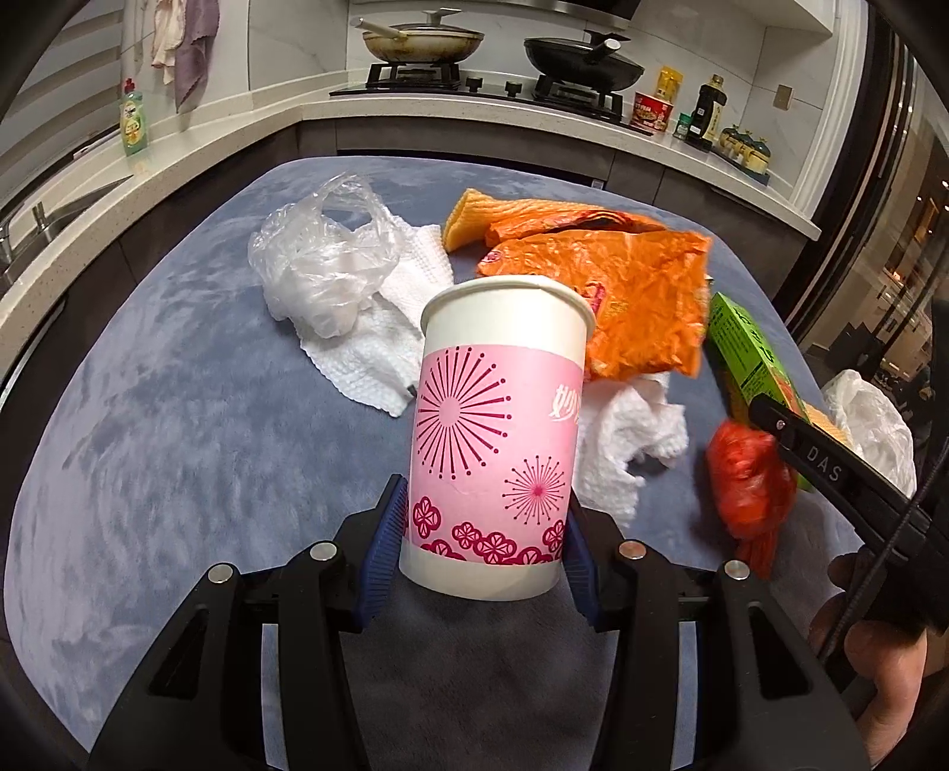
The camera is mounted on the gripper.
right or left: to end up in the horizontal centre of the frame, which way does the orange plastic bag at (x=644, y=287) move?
left

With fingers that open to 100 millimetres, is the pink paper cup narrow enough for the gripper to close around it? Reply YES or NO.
YES

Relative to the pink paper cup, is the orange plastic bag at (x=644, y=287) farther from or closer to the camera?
farther

